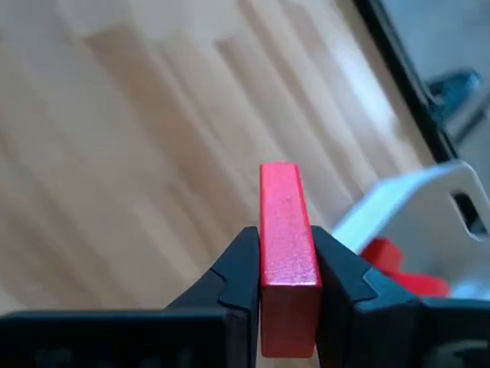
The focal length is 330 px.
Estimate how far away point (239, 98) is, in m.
0.290
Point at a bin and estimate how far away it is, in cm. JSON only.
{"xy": [426, 221], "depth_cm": 36.9}
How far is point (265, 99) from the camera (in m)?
0.303
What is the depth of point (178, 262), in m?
0.253
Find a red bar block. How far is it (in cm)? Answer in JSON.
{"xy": [284, 230], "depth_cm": 9.6}
